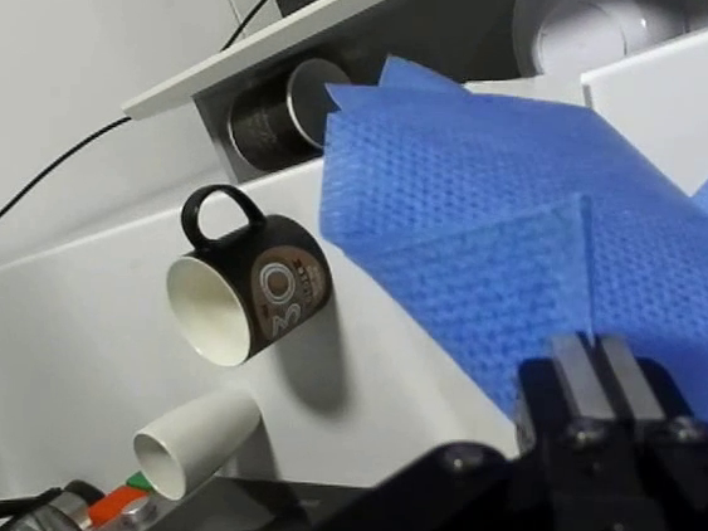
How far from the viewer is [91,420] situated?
106.2 centimetres

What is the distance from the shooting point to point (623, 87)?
0.45 meters

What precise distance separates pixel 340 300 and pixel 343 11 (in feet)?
0.71

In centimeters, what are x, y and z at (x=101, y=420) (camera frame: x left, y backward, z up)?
(29.8, -104.6, -18.6)

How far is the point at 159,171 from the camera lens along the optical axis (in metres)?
1.58

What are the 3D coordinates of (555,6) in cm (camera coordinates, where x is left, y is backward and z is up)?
(-15.0, -63.4, 19.2)

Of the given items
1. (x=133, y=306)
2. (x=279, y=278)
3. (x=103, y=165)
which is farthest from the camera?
(x=103, y=165)

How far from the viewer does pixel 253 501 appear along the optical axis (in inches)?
31.92

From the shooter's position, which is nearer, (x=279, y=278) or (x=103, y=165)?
(x=279, y=278)

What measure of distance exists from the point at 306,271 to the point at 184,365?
0.27 m

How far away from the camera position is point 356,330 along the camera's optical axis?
67.0 centimetres

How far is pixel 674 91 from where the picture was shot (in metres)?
0.43

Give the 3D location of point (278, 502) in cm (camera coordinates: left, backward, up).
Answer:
(6.7, -78.6, -21.6)

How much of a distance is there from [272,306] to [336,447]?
19.1cm

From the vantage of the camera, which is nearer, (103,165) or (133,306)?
(133,306)

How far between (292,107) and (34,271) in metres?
0.40

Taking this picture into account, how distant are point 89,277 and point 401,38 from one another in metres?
0.41

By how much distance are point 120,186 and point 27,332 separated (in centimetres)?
49.0

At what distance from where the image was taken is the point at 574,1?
61.7cm

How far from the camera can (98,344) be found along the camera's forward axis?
970 millimetres

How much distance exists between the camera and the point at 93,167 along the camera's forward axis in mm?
1488

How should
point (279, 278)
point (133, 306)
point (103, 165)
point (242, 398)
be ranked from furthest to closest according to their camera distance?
1. point (103, 165)
2. point (133, 306)
3. point (242, 398)
4. point (279, 278)

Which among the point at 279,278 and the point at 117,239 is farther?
the point at 117,239
